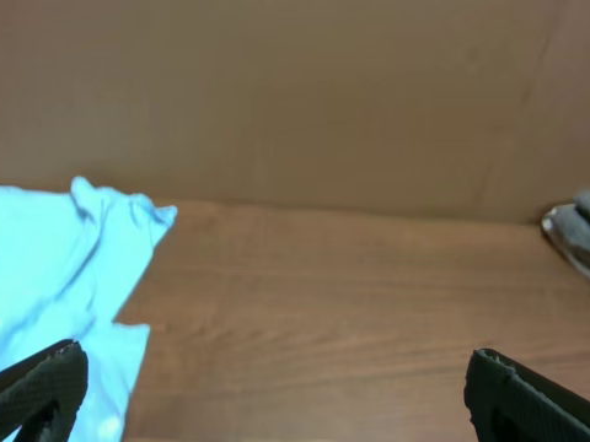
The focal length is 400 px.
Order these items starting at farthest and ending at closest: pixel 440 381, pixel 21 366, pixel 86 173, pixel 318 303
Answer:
pixel 86 173
pixel 318 303
pixel 440 381
pixel 21 366

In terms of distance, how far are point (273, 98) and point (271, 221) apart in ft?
0.586

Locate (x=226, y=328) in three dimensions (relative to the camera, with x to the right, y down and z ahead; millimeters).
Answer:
(-74, 116, 426)

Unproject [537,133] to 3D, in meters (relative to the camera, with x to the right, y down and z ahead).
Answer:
(0.367, -0.133, 0.616)

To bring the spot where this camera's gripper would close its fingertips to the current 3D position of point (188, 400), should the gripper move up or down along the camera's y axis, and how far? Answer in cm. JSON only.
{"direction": "down", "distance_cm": 12.8}

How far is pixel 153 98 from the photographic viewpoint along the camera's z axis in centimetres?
53.2

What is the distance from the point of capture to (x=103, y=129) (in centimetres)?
55.1

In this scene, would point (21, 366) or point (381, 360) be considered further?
point (381, 360)

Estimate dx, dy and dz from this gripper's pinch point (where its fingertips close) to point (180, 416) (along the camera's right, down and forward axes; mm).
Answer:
(-95, 136, 245)

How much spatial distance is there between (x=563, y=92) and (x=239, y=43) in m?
0.463

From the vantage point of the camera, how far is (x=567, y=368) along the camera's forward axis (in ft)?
1.448

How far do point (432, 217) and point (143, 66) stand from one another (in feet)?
1.629

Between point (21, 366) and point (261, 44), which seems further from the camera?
point (261, 44)

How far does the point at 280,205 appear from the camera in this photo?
646 mm

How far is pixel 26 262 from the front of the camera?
447mm

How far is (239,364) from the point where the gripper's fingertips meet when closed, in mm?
320

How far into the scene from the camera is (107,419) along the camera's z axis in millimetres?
315

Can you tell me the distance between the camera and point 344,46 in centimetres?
51.3

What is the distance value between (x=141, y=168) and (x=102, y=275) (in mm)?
198

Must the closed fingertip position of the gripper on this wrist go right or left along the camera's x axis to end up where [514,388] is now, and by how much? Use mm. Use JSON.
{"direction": "right", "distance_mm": 48}

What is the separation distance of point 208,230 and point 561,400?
0.526 m

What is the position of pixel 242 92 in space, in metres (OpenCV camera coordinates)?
(-0.071, -0.173, 0.537)

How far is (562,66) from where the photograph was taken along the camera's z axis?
0.560m

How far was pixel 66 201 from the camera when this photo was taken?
0.543m

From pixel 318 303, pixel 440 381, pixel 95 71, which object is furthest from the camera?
pixel 95 71

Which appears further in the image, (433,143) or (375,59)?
(433,143)

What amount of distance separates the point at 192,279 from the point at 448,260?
0.357 m
